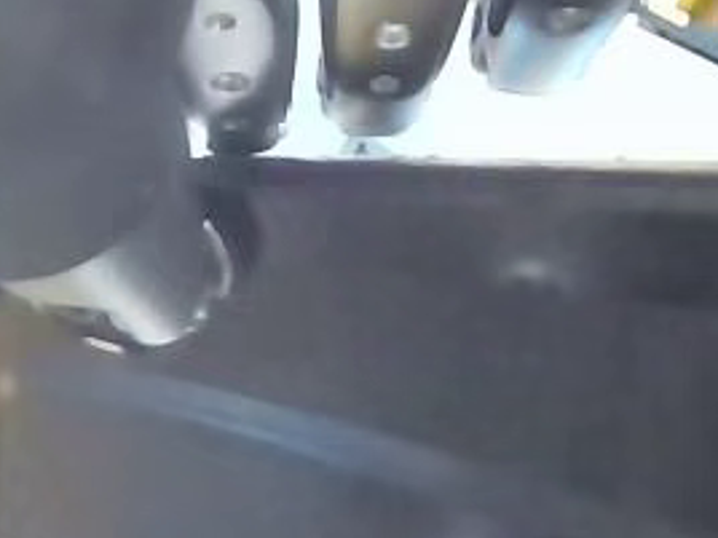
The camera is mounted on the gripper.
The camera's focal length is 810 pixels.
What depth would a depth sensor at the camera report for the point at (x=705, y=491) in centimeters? 10.2 cm.
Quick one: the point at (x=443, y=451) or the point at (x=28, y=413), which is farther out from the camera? The point at (x=28, y=413).
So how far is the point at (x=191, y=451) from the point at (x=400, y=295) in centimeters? 3.7 cm.
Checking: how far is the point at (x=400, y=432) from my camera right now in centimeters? 8.8 cm.
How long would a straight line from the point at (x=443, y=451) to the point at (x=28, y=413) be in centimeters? 5.6 cm.
